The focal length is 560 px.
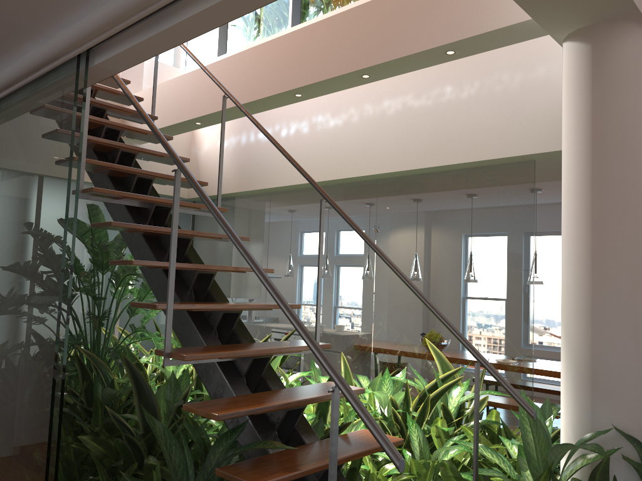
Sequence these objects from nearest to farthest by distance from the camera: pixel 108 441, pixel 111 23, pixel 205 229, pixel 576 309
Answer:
pixel 111 23 → pixel 576 309 → pixel 108 441 → pixel 205 229

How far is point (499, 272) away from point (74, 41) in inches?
106

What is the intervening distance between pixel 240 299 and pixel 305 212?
111cm

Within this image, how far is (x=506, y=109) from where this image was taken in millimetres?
3417

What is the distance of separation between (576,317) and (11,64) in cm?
257

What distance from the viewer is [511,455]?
2.63 metres

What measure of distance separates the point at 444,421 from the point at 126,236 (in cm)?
185

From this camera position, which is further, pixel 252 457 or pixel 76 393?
pixel 76 393

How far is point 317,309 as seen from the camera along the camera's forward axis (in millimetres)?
2566

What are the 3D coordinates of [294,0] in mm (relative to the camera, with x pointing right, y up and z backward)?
(-267, 2459, -5702)

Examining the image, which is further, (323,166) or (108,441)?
(323,166)

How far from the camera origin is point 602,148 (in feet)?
7.39

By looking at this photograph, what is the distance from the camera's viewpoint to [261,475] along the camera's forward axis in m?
1.72

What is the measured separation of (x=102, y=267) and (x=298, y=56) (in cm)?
192

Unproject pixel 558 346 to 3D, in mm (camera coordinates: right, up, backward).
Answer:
(3309, -1469, -7733)

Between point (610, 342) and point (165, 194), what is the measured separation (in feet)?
14.2

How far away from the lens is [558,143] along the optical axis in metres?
3.18

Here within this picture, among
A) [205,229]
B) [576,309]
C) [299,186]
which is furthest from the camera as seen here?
[205,229]

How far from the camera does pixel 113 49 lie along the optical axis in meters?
2.08

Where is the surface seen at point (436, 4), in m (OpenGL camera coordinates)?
(0.61, 1.24, -2.92)

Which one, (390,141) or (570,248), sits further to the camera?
(390,141)

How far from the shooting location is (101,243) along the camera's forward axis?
3.50 metres

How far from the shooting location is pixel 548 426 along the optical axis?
2600 millimetres
